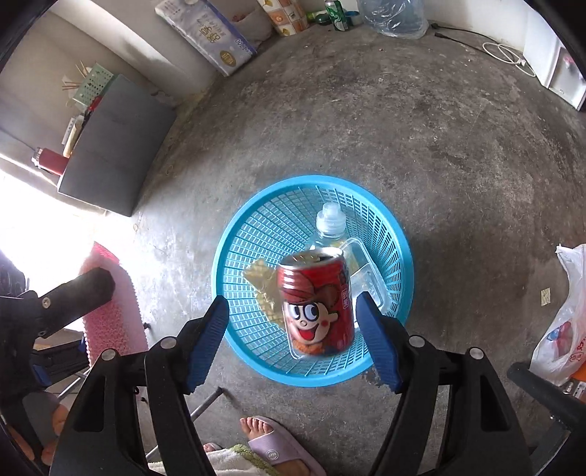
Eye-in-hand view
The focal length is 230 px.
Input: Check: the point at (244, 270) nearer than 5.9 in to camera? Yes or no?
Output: no
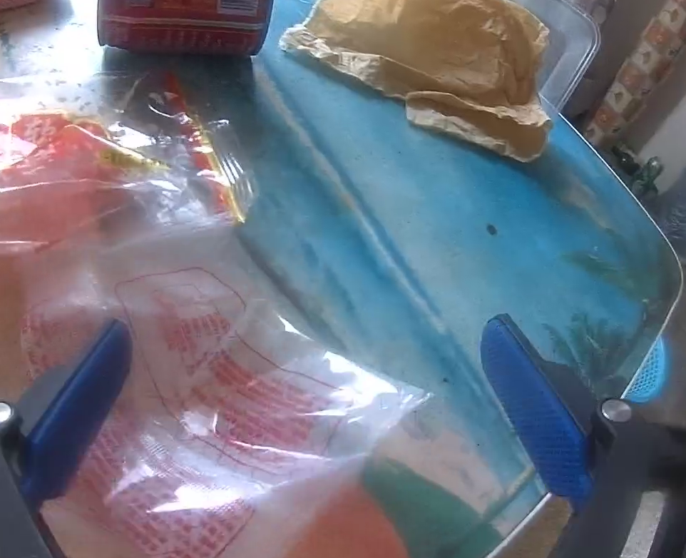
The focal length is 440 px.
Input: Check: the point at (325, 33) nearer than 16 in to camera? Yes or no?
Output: yes
